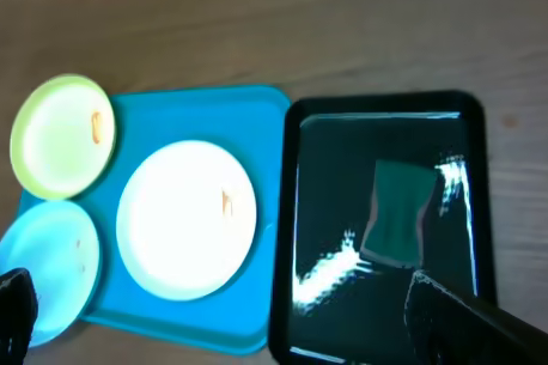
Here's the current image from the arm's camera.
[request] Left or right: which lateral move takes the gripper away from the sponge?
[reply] left
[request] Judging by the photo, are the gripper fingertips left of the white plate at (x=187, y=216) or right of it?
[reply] right
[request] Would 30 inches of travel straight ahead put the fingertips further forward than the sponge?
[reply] yes
